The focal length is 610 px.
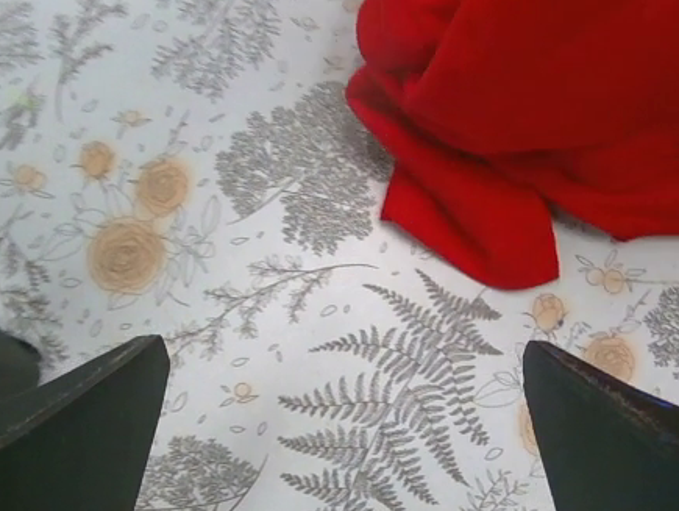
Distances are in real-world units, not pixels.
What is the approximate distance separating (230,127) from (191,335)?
11.3 centimetres

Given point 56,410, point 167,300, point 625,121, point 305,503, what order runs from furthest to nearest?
point 167,300 > point 305,503 > point 625,121 > point 56,410

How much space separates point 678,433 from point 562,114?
18.9 centimetres

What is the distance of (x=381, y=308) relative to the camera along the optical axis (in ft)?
1.029

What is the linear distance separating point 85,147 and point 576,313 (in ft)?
0.899

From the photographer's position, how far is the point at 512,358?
309 millimetres

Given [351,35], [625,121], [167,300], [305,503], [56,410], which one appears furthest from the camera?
[351,35]

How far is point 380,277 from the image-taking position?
31.7 cm

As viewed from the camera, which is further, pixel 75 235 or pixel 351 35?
pixel 351 35

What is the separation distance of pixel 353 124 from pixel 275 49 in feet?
0.202

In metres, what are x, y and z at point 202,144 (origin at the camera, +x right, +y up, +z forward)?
(-0.073, 0.059, 0.332)

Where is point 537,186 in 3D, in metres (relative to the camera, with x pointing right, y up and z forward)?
(0.098, 0.034, 0.301)

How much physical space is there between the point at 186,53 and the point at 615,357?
28.1 centimetres

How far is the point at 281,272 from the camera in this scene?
12.51 inches

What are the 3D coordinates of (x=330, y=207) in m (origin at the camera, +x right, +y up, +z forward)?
(-0.005, 0.025, 0.325)

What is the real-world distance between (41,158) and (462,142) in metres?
0.222

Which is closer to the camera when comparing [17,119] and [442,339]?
[442,339]

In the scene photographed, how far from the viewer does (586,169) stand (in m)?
0.285

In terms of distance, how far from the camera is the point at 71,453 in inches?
3.95

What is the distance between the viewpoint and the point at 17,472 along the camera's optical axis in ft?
0.276

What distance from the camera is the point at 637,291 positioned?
0.315m

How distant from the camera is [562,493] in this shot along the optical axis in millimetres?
121
